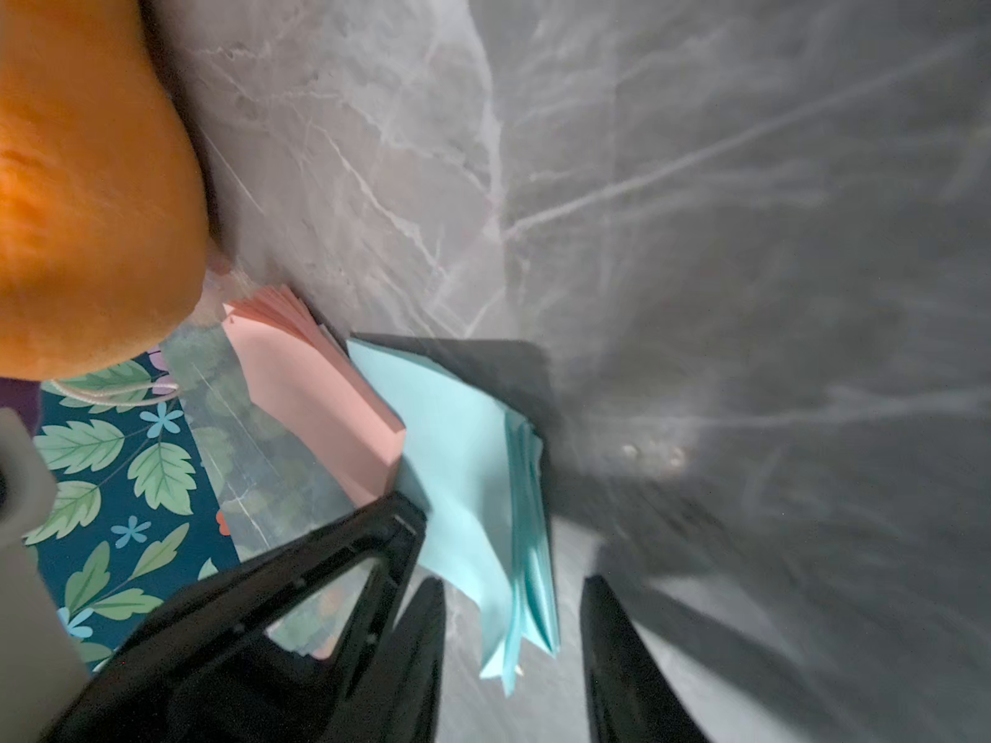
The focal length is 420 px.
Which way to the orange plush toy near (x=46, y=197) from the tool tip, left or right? left
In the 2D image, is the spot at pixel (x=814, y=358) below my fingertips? no
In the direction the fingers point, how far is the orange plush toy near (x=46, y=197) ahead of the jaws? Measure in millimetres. 61 mm
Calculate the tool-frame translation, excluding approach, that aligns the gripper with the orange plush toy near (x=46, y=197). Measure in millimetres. 130 mm to the left / 74 mm up
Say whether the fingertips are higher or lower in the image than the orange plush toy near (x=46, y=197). lower
